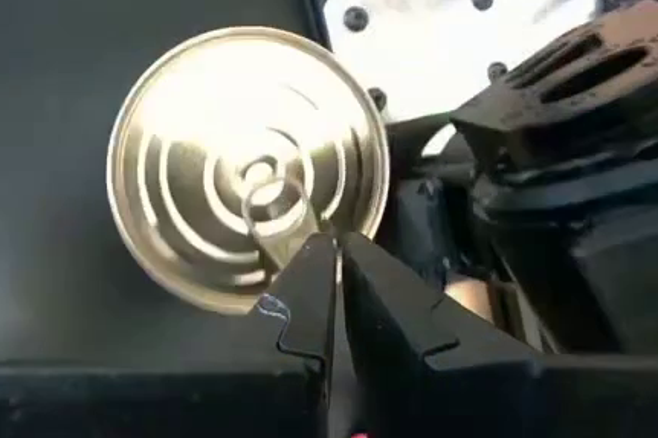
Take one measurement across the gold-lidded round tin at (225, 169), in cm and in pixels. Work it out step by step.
Actual span ≈ 8.0 cm
Opposite edges: (120, 232), (362, 89)
Span in the image = √((362 - 120)² + (232 - 89)²) = 281 px
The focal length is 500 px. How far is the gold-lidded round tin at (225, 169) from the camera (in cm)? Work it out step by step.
Depth = focal length · actual span / span in the image = 500 · 8.0 / 281 = 14.2 cm
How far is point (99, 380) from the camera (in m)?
0.033
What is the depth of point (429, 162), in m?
0.149
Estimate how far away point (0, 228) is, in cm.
17.4
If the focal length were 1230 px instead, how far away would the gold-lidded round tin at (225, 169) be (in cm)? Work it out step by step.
Depth = focal length · actual span / span in the image = 1230 · 8.0 / 281 = 35.0 cm
